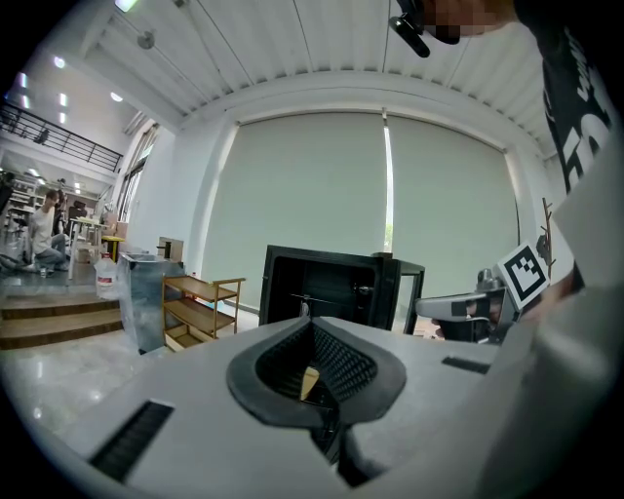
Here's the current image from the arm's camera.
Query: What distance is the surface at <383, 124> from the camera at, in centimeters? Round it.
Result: 116 centimeters
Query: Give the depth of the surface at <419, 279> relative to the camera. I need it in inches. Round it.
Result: 22 inches
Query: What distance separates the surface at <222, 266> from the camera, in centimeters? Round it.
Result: 135 centimeters
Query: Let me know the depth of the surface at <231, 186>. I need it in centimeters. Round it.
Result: 141 centimeters
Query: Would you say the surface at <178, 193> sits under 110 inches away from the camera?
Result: yes
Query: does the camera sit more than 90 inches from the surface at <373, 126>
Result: no
